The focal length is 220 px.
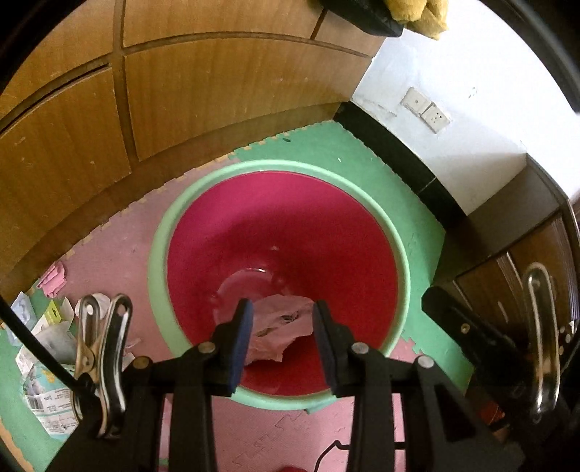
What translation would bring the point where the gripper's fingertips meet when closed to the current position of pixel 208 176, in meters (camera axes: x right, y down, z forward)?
(-0.066, -0.101, 0.062)

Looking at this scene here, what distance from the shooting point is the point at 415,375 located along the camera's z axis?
0.202 ft

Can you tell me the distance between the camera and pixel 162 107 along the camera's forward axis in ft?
0.877

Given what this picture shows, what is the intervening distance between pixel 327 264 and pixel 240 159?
39.7cm

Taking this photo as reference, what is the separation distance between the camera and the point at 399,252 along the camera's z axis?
0.716 feet

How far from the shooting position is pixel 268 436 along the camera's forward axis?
30.2cm

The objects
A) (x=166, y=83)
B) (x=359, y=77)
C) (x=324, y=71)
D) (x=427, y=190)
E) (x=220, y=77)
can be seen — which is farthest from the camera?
(x=427, y=190)

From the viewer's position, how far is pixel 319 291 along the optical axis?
357mm

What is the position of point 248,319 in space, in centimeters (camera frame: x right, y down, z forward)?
(-1.6, 3.6, 10.7)

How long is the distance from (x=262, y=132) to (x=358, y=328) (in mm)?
573

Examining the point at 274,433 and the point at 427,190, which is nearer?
the point at 274,433

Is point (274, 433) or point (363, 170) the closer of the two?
point (274, 433)

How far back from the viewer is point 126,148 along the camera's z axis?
0.904 feet

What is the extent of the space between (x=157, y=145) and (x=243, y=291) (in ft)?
1.030

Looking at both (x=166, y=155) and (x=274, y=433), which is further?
(x=166, y=155)

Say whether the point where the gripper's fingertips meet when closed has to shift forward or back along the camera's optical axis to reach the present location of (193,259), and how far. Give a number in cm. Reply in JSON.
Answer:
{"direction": "forward", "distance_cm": 11.8}

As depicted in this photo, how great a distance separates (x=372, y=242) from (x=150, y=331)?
1.260ft

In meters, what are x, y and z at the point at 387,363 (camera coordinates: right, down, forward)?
(0.038, 0.041, 0.066)

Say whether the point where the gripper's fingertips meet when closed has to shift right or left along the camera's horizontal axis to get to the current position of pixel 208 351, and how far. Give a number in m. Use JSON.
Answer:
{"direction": "left", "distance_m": 0.028}

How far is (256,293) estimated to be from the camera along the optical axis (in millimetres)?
402

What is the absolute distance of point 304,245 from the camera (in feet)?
1.132

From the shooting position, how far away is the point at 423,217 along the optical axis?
0.723m

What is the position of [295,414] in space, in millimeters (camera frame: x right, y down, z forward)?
(27, 314, 335)

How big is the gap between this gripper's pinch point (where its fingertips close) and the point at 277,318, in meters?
0.214

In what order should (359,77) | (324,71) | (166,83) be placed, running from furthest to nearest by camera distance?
(359,77), (324,71), (166,83)

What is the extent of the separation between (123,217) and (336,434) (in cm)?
65.2

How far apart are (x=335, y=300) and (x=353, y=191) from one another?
16.0 centimetres
